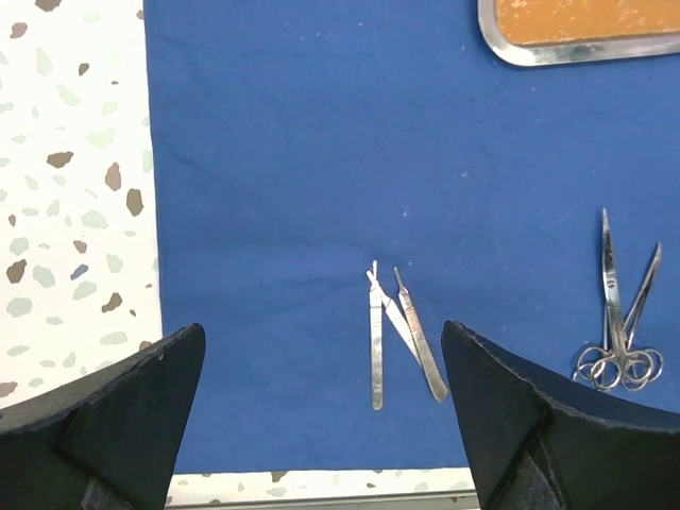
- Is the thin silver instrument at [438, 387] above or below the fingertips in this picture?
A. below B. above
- A
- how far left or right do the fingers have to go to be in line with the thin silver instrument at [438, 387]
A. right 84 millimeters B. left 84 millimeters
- A
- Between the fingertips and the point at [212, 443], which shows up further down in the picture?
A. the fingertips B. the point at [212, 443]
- B
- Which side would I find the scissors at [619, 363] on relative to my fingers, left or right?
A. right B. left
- A
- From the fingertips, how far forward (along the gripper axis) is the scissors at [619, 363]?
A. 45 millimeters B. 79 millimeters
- B
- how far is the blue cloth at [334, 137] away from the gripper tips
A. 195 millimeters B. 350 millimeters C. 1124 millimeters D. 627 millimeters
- A
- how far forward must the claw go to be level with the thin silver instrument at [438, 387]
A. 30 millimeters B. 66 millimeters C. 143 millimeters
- B
